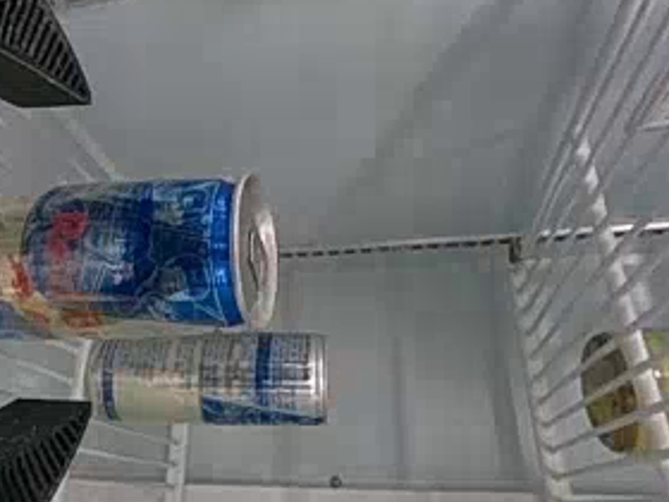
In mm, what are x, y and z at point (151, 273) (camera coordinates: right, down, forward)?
(-52, 6, 144)

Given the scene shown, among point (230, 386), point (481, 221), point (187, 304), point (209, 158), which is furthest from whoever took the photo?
point (481, 221)

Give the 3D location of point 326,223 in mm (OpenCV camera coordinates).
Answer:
(-8, -22, 419)

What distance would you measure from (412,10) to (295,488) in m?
0.34

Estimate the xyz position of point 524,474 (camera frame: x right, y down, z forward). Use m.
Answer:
(0.141, 0.168, 0.406)

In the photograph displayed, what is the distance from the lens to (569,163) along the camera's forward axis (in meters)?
0.30

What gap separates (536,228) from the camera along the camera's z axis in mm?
387

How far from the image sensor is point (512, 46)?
0.856ft

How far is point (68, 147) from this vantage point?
29.4cm

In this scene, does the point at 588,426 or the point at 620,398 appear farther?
the point at 588,426

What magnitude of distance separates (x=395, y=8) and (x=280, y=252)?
0.850ft

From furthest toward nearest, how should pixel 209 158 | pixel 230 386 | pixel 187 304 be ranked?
pixel 209 158 → pixel 230 386 → pixel 187 304

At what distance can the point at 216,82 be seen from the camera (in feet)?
0.90

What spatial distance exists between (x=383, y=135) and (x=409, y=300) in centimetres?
19.1

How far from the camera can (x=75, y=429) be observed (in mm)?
149

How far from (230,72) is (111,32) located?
0.201ft

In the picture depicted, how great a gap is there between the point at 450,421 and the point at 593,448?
101mm

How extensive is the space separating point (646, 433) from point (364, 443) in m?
0.22

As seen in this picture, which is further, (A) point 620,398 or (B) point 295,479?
(B) point 295,479

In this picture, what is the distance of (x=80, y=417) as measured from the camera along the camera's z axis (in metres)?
0.15

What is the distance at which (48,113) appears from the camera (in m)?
0.28

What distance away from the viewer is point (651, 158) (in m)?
0.22

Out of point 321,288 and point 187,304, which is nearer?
point 187,304
